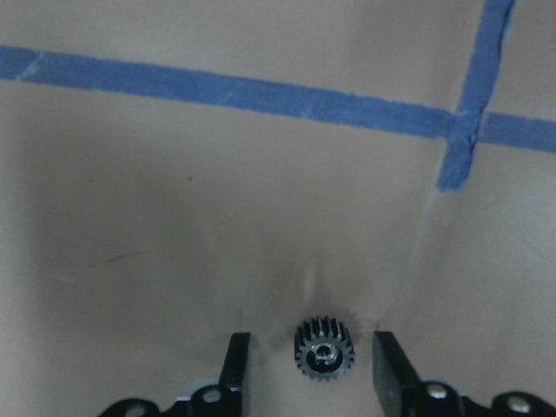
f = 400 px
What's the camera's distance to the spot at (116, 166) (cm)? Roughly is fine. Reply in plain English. From the viewpoint of this photo, the spot at (116, 166) is 14 cm away.
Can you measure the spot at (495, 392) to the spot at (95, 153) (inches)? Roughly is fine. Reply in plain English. The spot at (95, 153) lies at a distance from the spot at (495, 392) of about 7 in.
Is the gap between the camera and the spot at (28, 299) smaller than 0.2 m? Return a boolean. True
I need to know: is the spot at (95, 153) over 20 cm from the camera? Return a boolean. False
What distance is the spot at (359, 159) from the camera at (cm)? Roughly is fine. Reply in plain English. The spot at (359, 159) appears at a camera distance of 13 cm.
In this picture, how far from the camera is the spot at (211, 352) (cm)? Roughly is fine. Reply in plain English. Measured from the camera, the spot at (211, 352) is 16 cm away.
